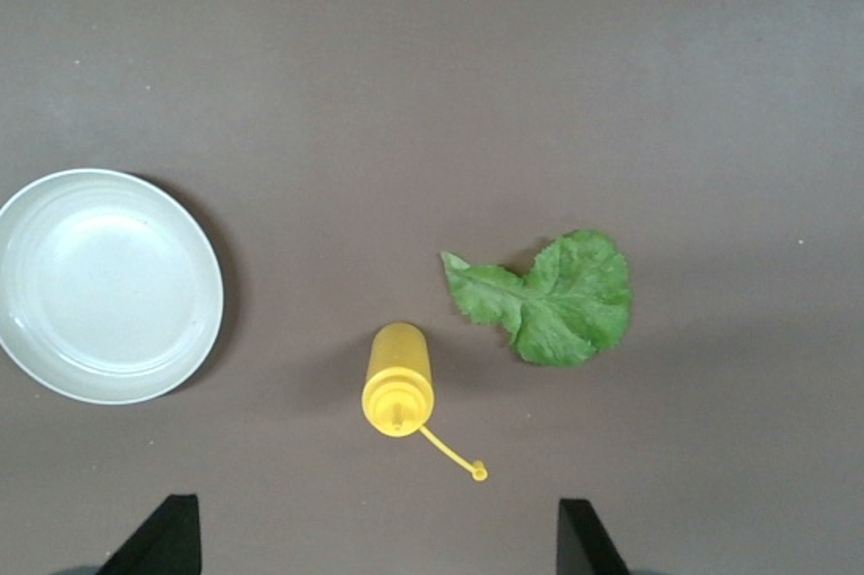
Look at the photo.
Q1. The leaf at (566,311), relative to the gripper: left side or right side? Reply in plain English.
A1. Relative to my fingers, the leaf at (566,311) is on my right.

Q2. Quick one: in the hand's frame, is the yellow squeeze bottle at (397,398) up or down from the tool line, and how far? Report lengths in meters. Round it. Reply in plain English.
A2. The gripper's vertical error to the yellow squeeze bottle at (397,398), expressed in its own frame, is 0.04 m down.

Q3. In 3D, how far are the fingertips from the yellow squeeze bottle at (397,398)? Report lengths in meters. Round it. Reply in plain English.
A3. The gap from the gripper tips to the yellow squeeze bottle at (397,398) is around 0.23 m.

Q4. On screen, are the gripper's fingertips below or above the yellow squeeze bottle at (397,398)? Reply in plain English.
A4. In the picture, the gripper's fingertips are below the yellow squeeze bottle at (397,398).

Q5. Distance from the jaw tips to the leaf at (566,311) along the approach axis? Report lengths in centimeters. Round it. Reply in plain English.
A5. The forward offset of the leaf at (566,311) from the gripper's fingertips along the tool axis is 36 cm.

